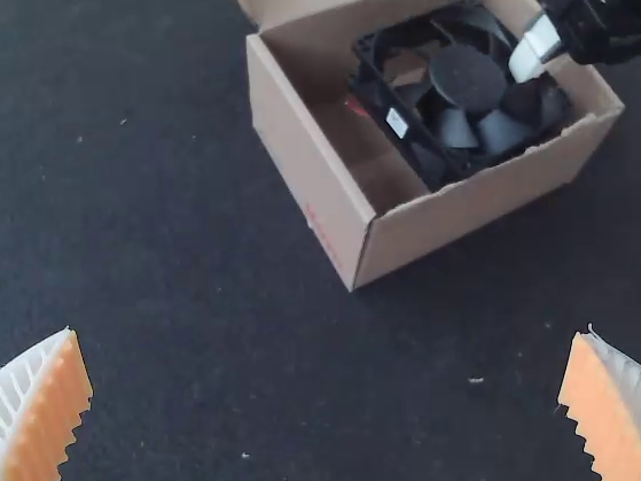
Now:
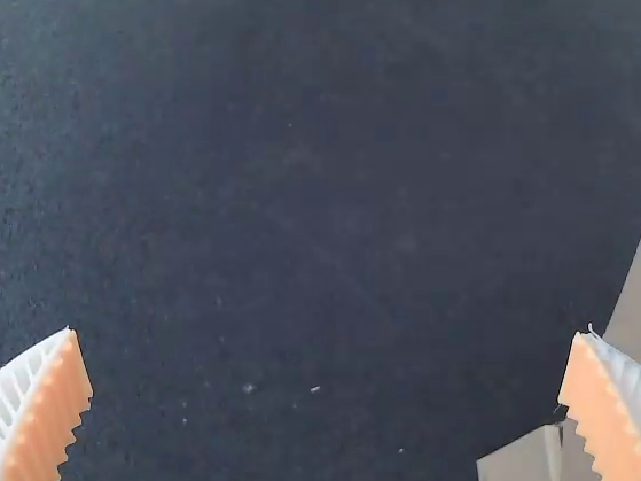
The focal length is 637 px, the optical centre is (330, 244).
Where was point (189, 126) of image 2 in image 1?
[8, 22]
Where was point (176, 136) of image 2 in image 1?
[0, 30]
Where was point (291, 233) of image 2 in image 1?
[86, 47]
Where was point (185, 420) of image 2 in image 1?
[44, 179]
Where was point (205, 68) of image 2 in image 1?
out of view
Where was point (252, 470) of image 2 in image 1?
[95, 189]
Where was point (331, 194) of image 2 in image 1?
[107, 16]
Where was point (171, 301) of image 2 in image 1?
[19, 116]
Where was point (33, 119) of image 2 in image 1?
out of view
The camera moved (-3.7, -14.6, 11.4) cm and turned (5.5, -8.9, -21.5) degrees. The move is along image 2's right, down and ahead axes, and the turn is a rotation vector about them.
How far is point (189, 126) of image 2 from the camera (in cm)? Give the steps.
In image 1: (8, 22)
Lens distortion: too large to triangulate
Estimated depth ~ 37.3 cm
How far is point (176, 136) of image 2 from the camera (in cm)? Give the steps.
In image 1: (0, 30)
Lens distortion: too large to triangulate
Estimated depth ~ 36.9 cm
